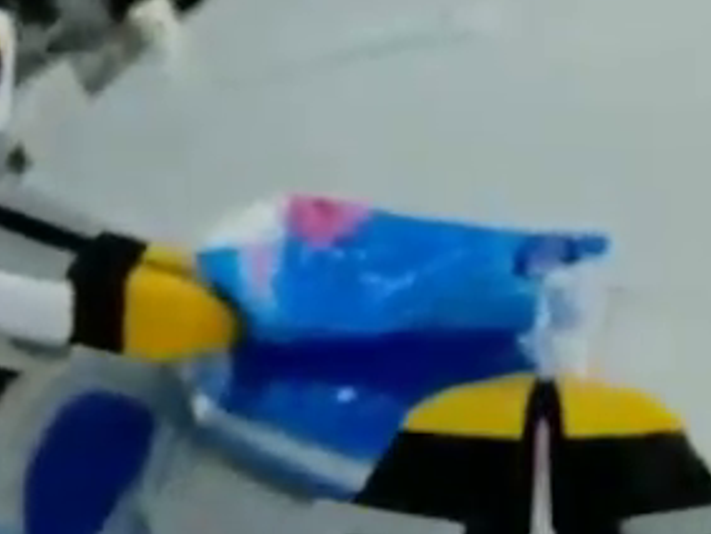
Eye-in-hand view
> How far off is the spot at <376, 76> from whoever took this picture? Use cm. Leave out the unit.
36.6
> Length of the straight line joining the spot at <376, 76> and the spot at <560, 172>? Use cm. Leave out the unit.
19.1
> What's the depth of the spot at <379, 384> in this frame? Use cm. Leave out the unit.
16.3
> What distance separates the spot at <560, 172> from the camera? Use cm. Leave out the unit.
21.9
